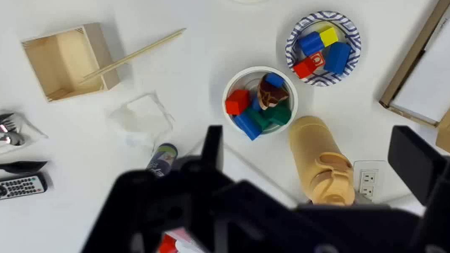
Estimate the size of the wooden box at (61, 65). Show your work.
Actual span ≈ 14.7 cm
Endpoints: (35, 73), (109, 53)
Span in the image = sqrt((109 - 35)^2 + (73 - 53)^2) = 77 px
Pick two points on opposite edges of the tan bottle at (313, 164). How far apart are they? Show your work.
Actual span ≈ 8.3 cm
Endpoints: (297, 169), (343, 156)
Span in the image = sqrt((343 - 297)^2 + (169 - 156)^2) = 48 px
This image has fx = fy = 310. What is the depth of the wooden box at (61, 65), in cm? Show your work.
Distance = focal length * actual span / span in the image = 310 * 14.7 / 77 = 59.2 cm
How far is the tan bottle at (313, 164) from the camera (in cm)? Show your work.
Distance = focal length * actual span / span in the image = 310 * 8.3 / 48 = 53.6 cm
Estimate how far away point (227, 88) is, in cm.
61.1
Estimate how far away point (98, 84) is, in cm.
64.7
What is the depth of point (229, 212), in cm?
8.8
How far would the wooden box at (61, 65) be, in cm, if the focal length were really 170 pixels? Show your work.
Distance = focal length * actual span / span in the image = 170 * 14.7 / 77 = 32.5 cm
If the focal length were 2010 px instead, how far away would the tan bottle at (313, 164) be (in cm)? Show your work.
Distance = focal length * actual span / span in the image = 2010 * 8.3 / 48 = 347.6 cm
